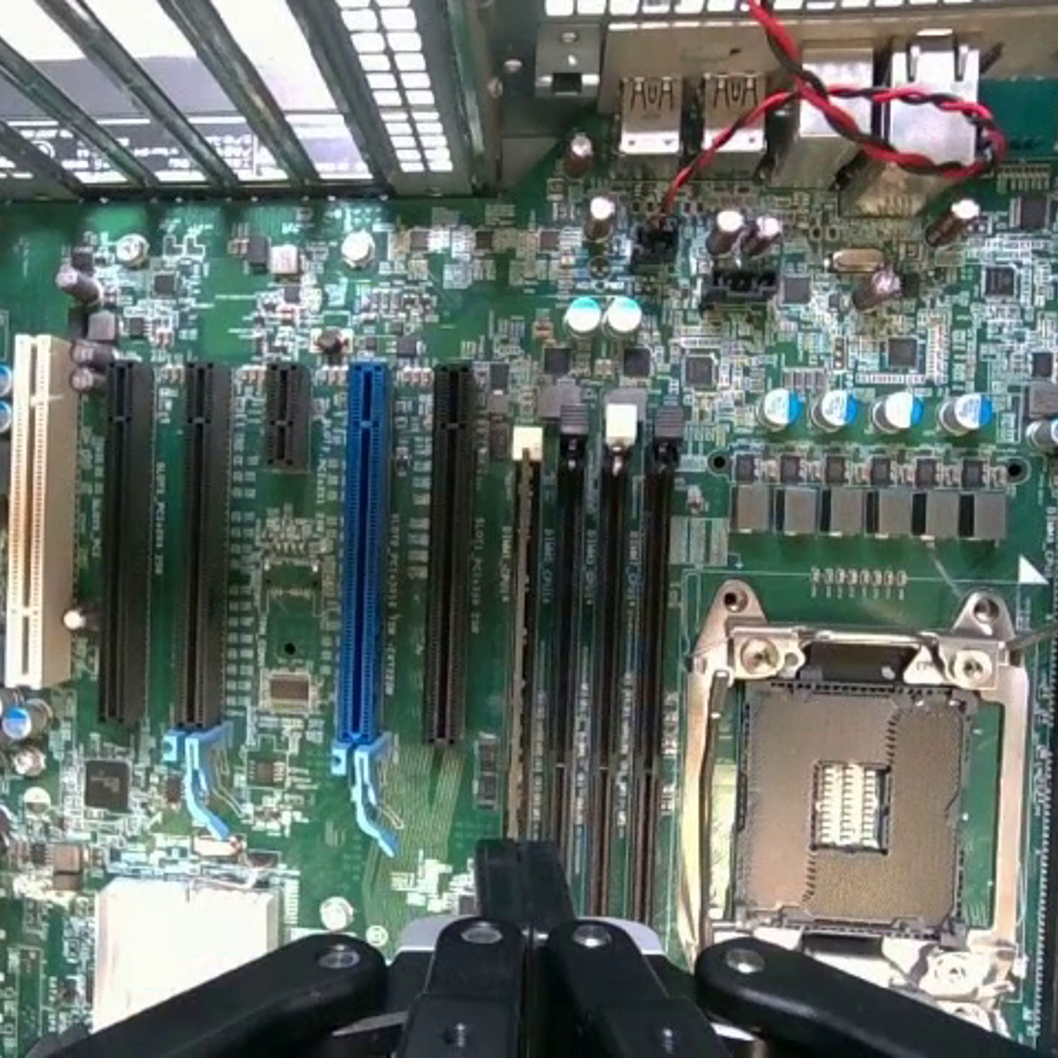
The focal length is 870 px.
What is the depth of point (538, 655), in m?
0.208
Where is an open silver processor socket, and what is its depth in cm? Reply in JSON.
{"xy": [858, 783], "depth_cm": 20.2}
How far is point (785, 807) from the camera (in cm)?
20.3
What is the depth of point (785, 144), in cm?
18.5
